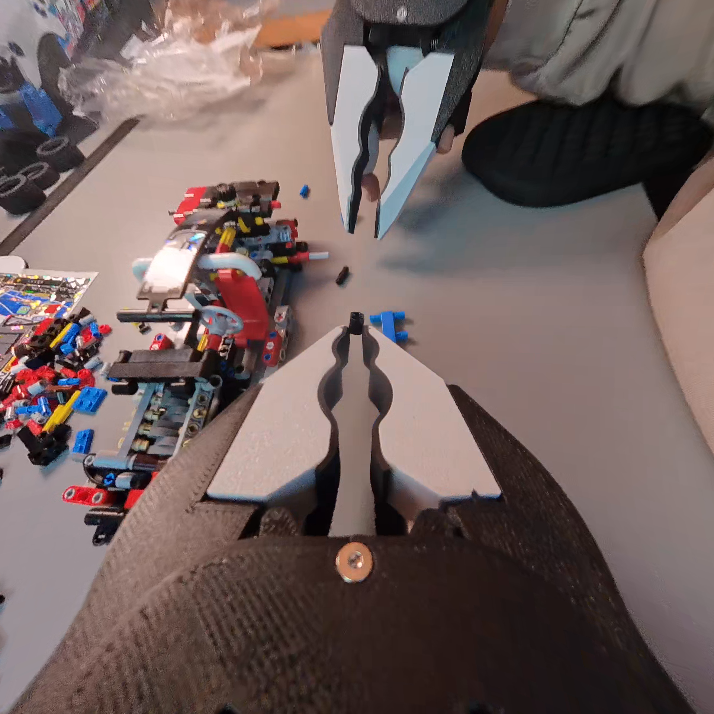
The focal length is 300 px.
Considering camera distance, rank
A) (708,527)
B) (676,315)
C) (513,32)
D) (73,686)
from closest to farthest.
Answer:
(73,686) < (708,527) < (676,315) < (513,32)

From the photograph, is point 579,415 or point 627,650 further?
point 579,415

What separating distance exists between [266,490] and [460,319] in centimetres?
16.8

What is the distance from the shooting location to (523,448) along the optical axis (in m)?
0.07

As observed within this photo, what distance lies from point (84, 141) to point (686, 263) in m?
0.67

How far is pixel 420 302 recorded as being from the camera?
0.21m

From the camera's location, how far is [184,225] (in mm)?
177

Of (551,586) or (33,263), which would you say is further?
(33,263)

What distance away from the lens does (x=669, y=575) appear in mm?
123

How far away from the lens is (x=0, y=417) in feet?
0.68

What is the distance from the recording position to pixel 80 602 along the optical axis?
0.487 feet

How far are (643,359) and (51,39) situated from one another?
700 millimetres

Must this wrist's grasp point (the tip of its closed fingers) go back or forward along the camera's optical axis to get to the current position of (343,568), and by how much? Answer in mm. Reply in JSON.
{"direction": "back", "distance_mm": 102}

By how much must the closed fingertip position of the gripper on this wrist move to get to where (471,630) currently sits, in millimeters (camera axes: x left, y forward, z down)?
(-16, -110, 54)

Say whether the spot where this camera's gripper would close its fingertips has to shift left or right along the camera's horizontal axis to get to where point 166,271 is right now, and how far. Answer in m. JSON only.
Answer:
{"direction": "left", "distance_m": 0.099}

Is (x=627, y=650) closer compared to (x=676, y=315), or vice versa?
(x=627, y=650)

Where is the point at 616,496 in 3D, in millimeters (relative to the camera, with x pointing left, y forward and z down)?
(-120, 139, 65)

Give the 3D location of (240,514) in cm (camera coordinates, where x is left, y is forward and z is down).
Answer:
(2.4, 6.1, 3.2)

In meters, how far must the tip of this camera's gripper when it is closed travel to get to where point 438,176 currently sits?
0.21

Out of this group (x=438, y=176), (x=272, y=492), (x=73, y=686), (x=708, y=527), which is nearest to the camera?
(x=73, y=686)

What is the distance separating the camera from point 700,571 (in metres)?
0.12

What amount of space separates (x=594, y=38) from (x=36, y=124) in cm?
60.0

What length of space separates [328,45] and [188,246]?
0.490 ft

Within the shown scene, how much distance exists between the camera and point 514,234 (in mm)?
228

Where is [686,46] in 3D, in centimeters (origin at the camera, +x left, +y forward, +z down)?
(-22.1, 20.1, -20.8)

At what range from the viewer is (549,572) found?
52 mm

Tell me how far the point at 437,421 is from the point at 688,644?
14.1cm
